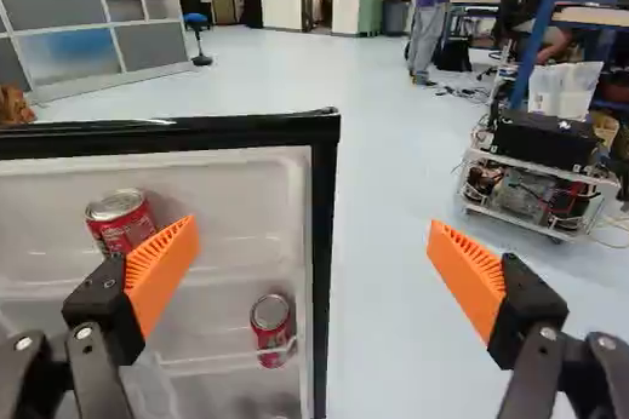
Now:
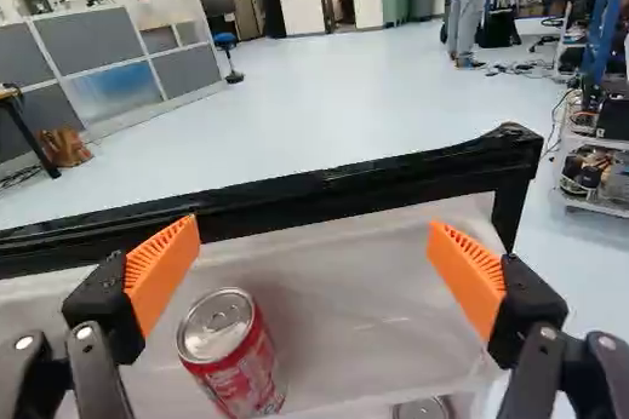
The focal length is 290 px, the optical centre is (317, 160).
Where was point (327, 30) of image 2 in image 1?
[304, 29]
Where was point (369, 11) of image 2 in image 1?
[345, 18]
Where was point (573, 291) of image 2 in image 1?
hidden
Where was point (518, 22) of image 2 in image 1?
[471, 51]
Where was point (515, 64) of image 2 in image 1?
[461, 88]
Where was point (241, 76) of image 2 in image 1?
[209, 60]
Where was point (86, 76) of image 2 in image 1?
[40, 35]
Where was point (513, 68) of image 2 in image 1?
[459, 91]
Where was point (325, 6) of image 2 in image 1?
[304, 5]
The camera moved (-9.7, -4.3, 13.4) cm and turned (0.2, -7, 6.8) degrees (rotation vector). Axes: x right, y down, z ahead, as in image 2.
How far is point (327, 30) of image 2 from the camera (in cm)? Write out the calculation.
Match in image 1: (304, 29)
Lens distortion: small
With the camera's turn undone = (304, 29) rotated by (-0.2, 7, -6.8) degrees = (324, 31)
Shift in x = 324 - 327 = -3 px, too small to triangulate
Depth ≈ 730.0 cm
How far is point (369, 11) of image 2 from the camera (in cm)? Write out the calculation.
Match in image 1: (345, 18)
Lens distortion: small
With the camera's turn undone = (345, 18) rotated by (-0.2, 7, -6.8) degrees = (364, 13)
Shift in x = 364 - 369 = -5 px, too small to triangulate
Depth ≈ 650.4 cm
